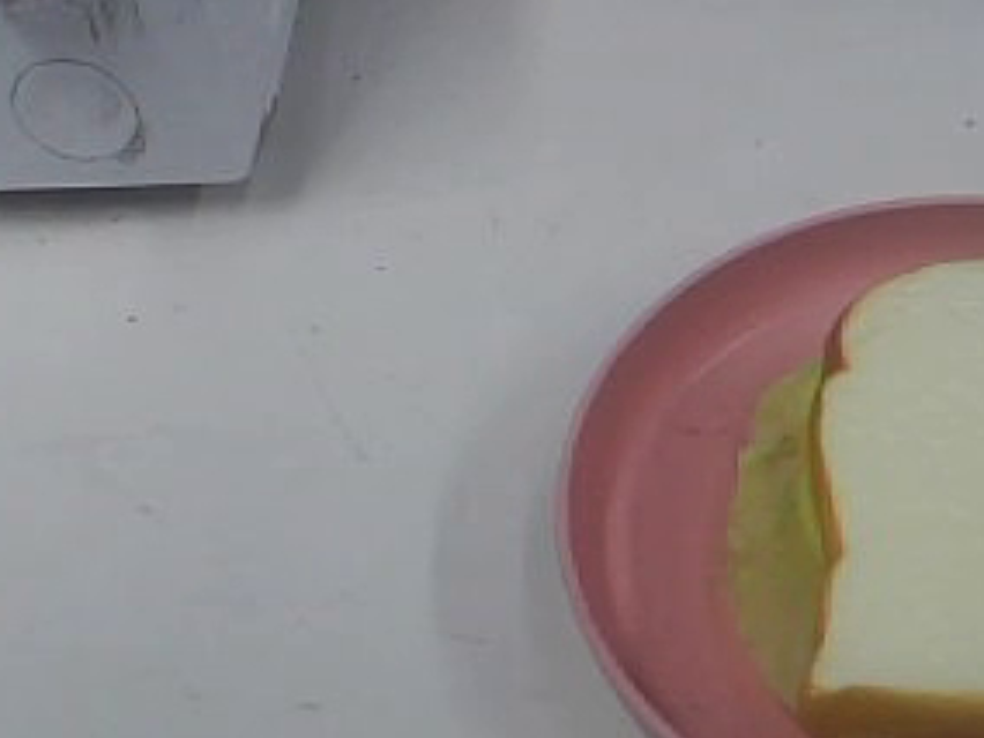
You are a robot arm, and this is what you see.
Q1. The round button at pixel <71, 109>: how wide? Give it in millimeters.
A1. 35 millimeters

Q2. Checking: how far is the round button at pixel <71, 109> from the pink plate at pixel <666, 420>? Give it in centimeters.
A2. 19.9 centimeters

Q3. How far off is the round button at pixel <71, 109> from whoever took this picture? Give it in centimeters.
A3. 50.5 centimeters

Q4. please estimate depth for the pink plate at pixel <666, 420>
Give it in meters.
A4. 0.461 meters

